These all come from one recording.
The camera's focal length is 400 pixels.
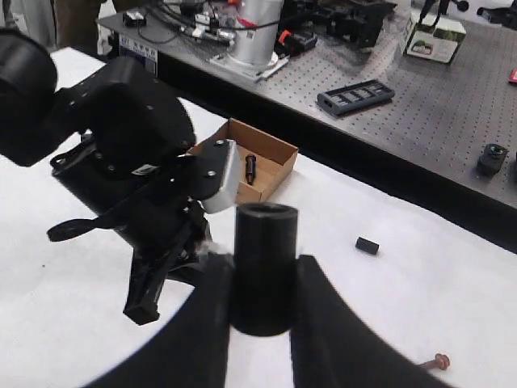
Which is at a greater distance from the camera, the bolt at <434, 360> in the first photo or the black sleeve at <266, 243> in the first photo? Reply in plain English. Of the pair the bolt at <434, 360> in the first photo and the black sleeve at <266, 243> in the first photo, the one farther out is the bolt.
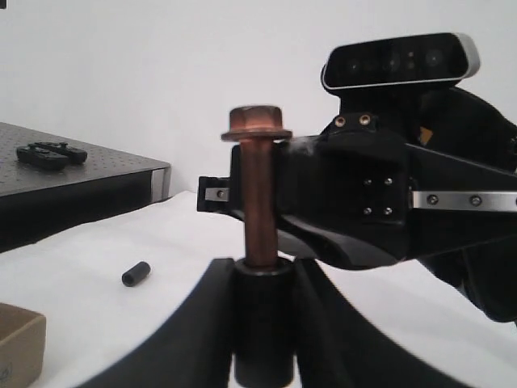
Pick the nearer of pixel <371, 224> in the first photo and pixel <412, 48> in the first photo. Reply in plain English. Weighing pixel <371, 224> in the first photo against pixel <412, 48> in the first photo for camera distance, the nearer is pixel <371, 224> in the first photo.
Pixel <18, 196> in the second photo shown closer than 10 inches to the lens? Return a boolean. False
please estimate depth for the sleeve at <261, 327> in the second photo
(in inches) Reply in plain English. By my estimate, the sleeve at <261, 327> in the second photo is 3.9 inches from the camera.
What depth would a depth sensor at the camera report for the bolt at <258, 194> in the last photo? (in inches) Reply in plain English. The camera sees the bolt at <258, 194> in the last photo at a depth of 4.2 inches.
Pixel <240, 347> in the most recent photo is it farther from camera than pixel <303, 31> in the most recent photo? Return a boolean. False
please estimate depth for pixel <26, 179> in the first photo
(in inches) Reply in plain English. In camera coordinates, pixel <26, 179> in the first photo has a depth of 24.3 inches.
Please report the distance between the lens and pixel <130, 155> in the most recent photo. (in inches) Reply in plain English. From the lens, pixel <130, 155> in the most recent photo is about 34.1 inches away.
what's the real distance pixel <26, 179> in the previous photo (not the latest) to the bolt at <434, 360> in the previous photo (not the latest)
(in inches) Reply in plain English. As the crow flies, pixel <26, 179> in the previous photo (not the latest) to the bolt at <434, 360> in the previous photo (not the latest) is 25.1 inches.
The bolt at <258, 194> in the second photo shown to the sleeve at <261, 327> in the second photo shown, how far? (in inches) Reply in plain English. Measured in 3D, the distance from the bolt at <258, 194> in the second photo shown to the sleeve at <261, 327> in the second photo shown is 1.3 inches.
